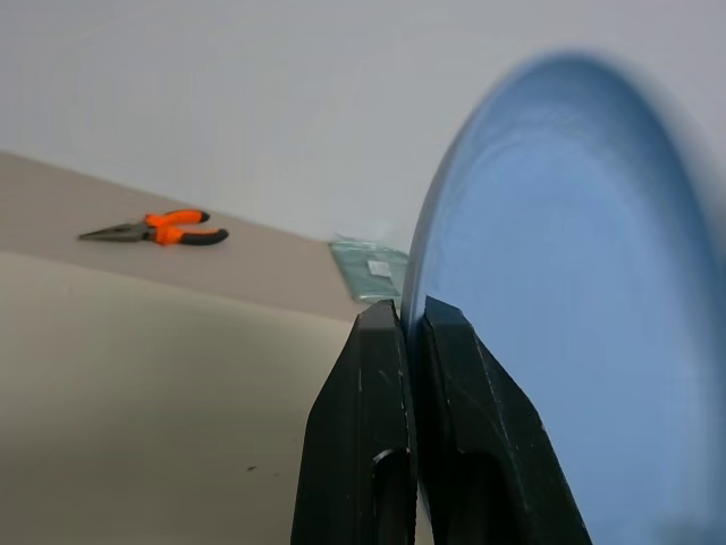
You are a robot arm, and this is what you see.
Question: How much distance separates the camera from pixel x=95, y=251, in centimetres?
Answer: Somewhere near 40.2 centimetres.

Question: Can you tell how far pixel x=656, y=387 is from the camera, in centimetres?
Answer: I'd estimate 18.7 centimetres.

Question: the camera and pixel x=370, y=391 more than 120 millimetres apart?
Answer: No

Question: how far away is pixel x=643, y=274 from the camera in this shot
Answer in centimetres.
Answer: Its depth is about 18.8 centimetres.

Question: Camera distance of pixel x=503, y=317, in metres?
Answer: Looks like 0.134 metres.

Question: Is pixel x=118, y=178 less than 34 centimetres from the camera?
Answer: No

